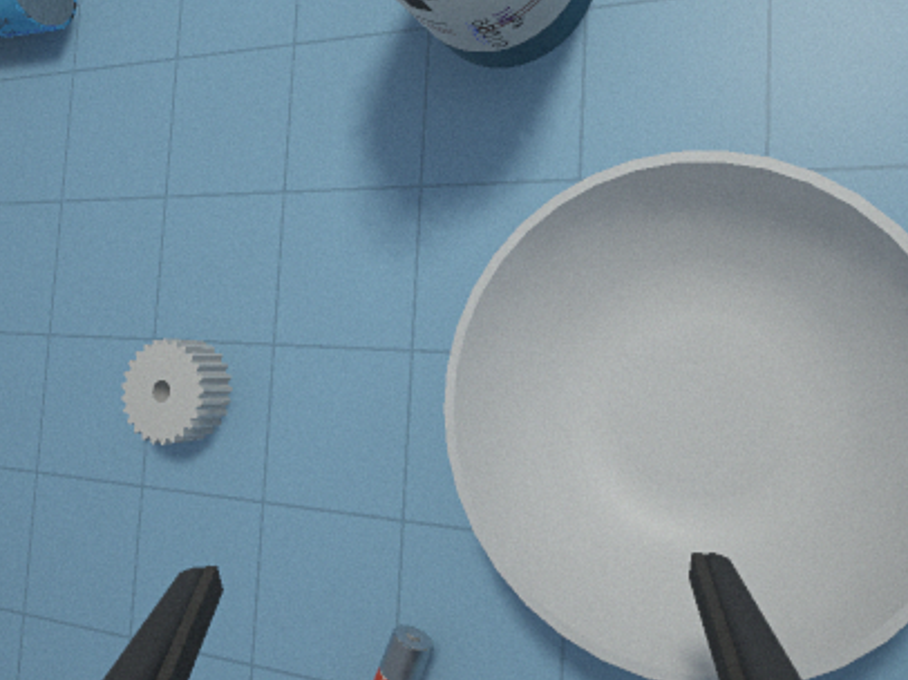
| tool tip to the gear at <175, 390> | 18 centimeters. |
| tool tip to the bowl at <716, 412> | 11 centimeters. |
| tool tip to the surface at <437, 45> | 19 centimeters. |
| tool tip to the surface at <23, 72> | 33 centimeters. |
